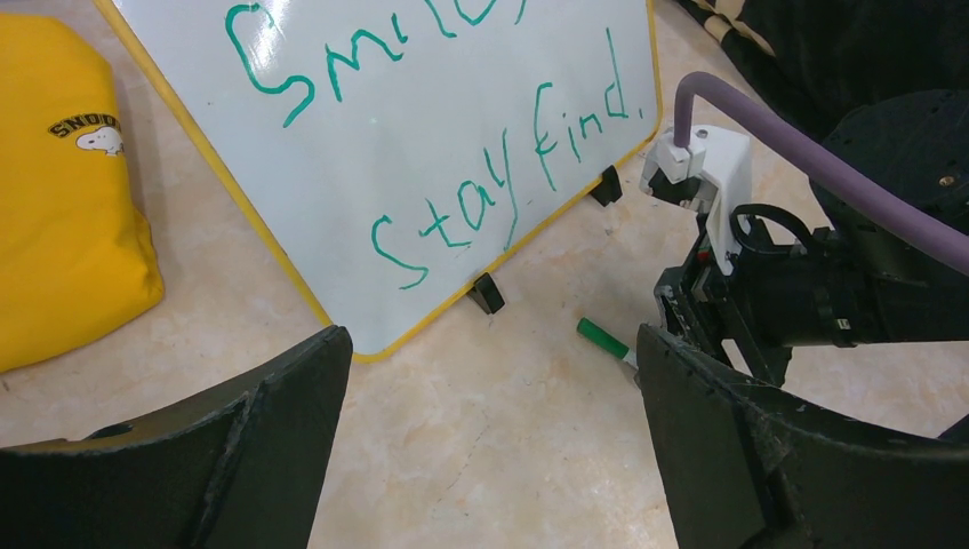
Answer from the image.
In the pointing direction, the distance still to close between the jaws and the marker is 5.1 inches.
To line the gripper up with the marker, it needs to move 2.9 inches right.
